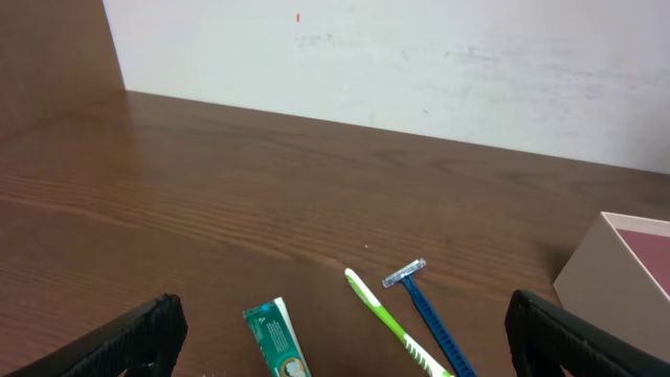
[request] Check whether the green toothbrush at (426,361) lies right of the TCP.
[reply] yes
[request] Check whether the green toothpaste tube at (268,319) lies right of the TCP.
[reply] no
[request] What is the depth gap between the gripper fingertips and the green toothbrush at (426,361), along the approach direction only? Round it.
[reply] That'd be 4 in.
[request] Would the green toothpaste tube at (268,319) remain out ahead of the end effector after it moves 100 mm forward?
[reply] yes
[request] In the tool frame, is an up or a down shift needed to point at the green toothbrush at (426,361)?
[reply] For pointing at the green toothbrush at (426,361), the required vertical shift in the gripper's own frame is down.
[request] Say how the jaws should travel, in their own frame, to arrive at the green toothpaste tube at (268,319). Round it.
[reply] You'd move 2 in left, 5 in down and 5 in forward.
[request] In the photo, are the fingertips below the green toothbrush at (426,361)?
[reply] No.
